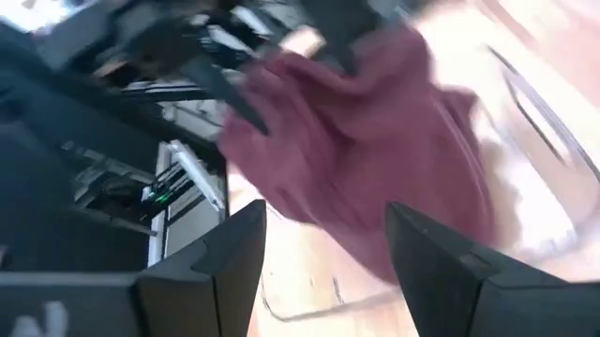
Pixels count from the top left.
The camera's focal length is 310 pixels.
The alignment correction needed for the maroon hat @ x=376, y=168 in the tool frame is 0.044 meters right and 0.020 meters down.
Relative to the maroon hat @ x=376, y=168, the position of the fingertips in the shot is lower.
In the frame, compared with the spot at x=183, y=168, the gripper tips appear lower.
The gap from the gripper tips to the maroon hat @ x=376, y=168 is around 0.116 meters.
